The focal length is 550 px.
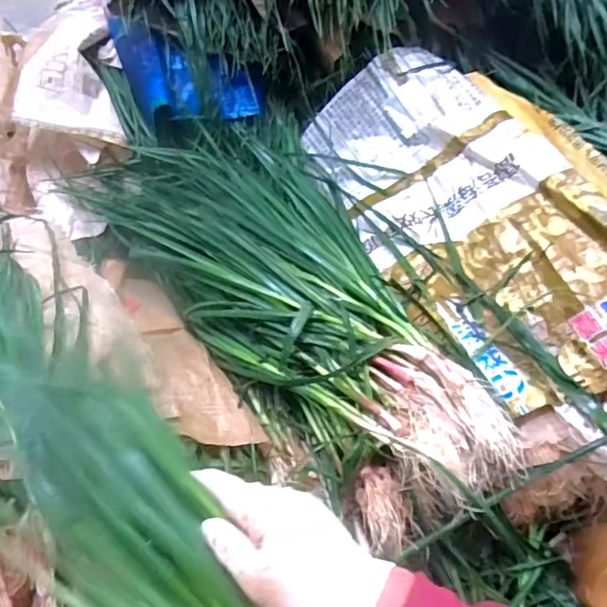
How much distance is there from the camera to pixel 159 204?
817 mm

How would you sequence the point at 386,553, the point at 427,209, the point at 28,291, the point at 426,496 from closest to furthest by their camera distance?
1. the point at 386,553
2. the point at 426,496
3. the point at 28,291
4. the point at 427,209

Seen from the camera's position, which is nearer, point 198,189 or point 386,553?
point 386,553

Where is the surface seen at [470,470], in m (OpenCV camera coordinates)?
(0.181, 0.181, 0.593)

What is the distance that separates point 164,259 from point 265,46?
357mm

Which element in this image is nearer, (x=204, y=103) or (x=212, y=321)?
(x=212, y=321)

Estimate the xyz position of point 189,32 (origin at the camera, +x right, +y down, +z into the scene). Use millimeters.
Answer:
(-174, -412, 833)

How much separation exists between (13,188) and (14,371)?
0.48 metres

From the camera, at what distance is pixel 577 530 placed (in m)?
0.71

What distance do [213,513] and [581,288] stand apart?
1.778 feet

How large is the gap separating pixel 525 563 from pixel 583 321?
12.11 inches

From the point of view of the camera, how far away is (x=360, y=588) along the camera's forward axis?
322 millimetres

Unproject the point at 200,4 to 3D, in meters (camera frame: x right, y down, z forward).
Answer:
(-0.156, -0.454, 0.830)

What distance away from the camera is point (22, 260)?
29.75 inches

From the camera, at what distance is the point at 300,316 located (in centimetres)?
67.1

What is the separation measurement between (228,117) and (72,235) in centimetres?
31.7

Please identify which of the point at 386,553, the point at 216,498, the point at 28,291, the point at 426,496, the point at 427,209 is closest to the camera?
the point at 216,498

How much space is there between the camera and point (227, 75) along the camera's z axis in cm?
85.8

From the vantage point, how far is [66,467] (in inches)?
15.13

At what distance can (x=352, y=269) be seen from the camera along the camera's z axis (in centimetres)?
73.8

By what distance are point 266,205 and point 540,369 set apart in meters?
0.43

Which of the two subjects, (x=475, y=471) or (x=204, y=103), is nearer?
(x=475, y=471)

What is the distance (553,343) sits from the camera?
696 millimetres
